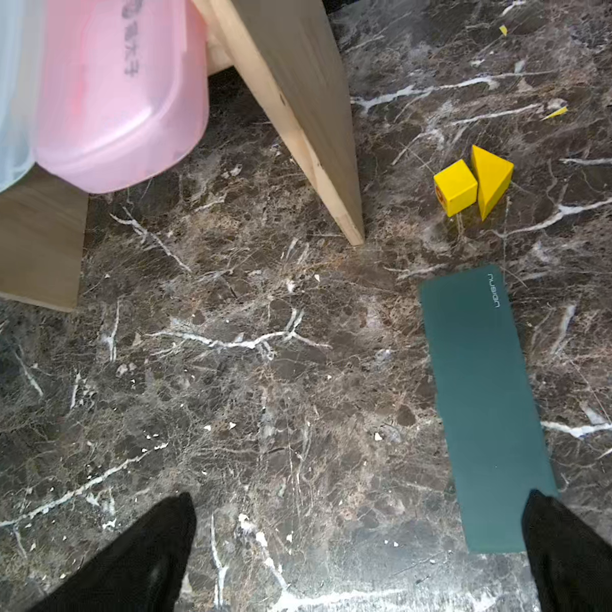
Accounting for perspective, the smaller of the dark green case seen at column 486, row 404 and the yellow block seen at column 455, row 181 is the yellow block.
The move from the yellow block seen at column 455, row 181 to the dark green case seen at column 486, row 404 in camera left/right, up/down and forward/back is 1.1 centimeters right, 17.4 centimeters down and 4.1 centimeters back.
